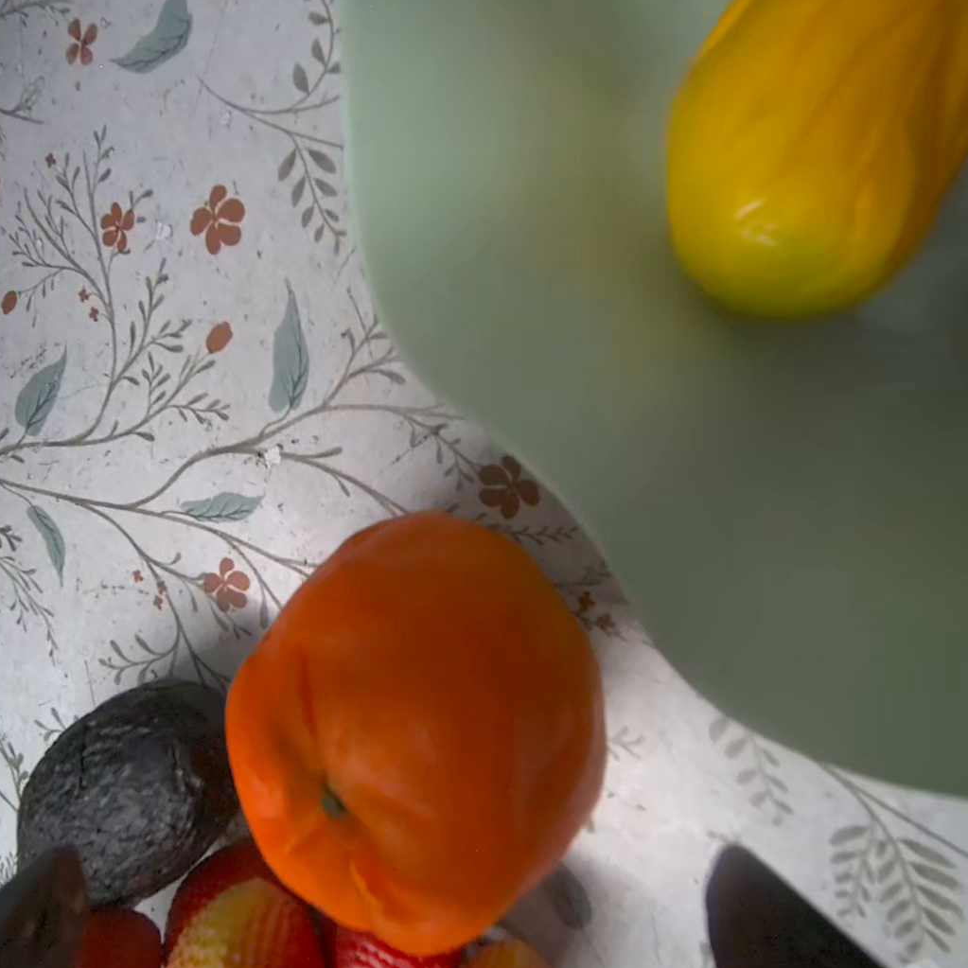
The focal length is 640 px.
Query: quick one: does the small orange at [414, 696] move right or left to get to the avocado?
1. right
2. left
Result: 2.
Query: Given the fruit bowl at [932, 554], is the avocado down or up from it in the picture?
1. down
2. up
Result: 1.
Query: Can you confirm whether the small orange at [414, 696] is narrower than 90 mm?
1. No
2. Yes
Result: 2.
